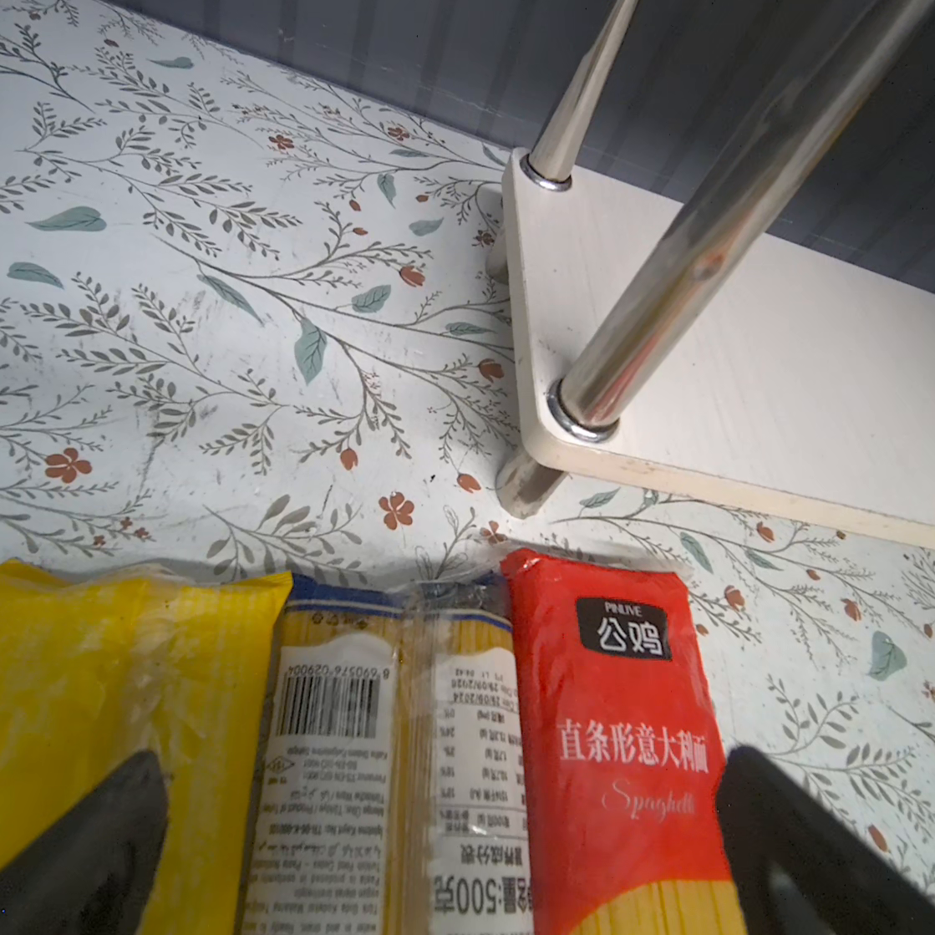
What lateral correction lines the TCP up with the desk yellow bag @ column 115, row 665? A rough figure will do. Compared with the fingertips, the desk yellow bag @ column 115, row 665 sits off to the side by 0.09 metres left.
What is the depth gap between the gripper fingertips and the desk yellow bag @ column 115, row 665, along the approach direction only? A rough figure will do. The remaining forward travel before the fingers are even with the desk yellow bag @ column 115, row 665 is 0.06 metres.
